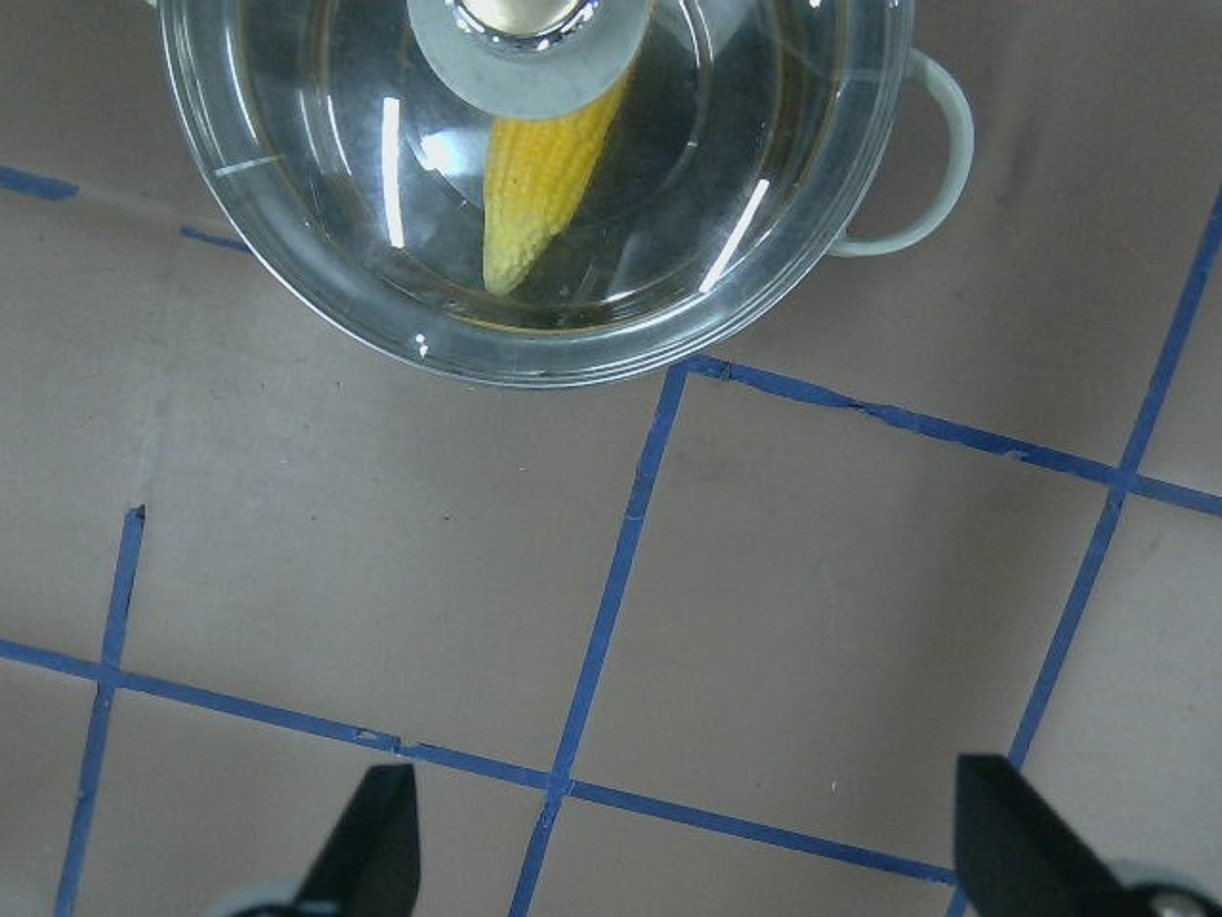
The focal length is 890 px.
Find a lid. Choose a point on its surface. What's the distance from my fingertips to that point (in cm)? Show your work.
Where the fingertips would meet: pixel (680, 778), depth ≈ 16.0 cm
Lid: pixel (344, 213), depth ≈ 33.6 cm
Forward = object depth − fingertip depth = 33.6 − 16.0 = 17.6 cm
Right of the fingertips ≈ -11.4 cm
Down from the fingertips ≈ -15.1 cm
Distance = √(forward² + right² + down²) = √(17.6² + (-11.4)² + (-15.1)²) = 25.8 cm
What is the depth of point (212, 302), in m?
0.434
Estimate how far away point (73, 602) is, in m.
0.460
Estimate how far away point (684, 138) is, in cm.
38.6
